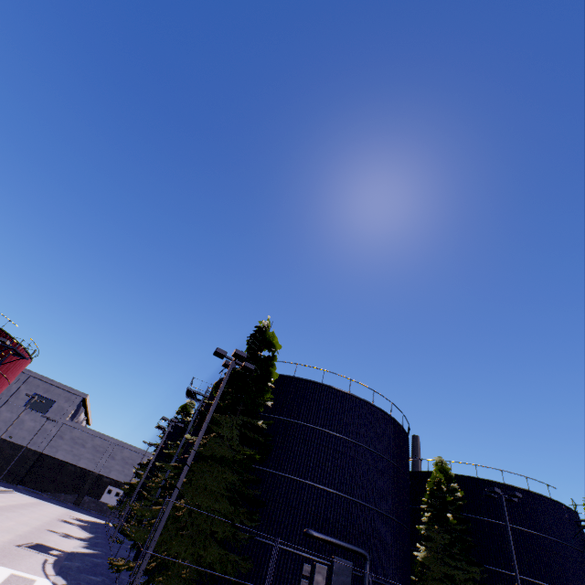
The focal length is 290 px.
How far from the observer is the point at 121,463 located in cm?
5525

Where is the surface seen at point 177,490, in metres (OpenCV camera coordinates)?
(-4.91, 8.46, 12.51)

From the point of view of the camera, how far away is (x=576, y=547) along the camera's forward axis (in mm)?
24062

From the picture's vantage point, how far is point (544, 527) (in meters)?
24.0

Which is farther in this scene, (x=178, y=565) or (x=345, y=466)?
(x=345, y=466)

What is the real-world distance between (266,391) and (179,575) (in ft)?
27.1

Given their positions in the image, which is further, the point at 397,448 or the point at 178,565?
the point at 397,448

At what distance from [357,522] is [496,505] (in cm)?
1692

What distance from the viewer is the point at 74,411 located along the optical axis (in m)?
59.1

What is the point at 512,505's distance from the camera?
24875 mm

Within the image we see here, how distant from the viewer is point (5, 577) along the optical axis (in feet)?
30.9

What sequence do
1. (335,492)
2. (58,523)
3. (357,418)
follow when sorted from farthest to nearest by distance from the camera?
(58,523)
(357,418)
(335,492)

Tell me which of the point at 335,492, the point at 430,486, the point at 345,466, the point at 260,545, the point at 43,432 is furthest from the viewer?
the point at 43,432

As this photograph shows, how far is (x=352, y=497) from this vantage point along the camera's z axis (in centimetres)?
1720

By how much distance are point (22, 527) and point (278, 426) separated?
656 inches

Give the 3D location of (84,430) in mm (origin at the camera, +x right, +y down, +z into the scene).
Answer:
(-38635, 25728, 54344)

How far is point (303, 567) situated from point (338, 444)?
6209 millimetres

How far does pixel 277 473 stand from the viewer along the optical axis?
1720 centimetres

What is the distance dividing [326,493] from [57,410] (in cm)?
6046

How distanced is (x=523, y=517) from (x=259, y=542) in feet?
77.4

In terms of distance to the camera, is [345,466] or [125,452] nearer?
[345,466]

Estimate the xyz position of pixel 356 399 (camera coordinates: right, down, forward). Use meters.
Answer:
(4.62, 7.71, 20.98)

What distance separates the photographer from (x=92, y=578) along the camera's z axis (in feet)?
39.7
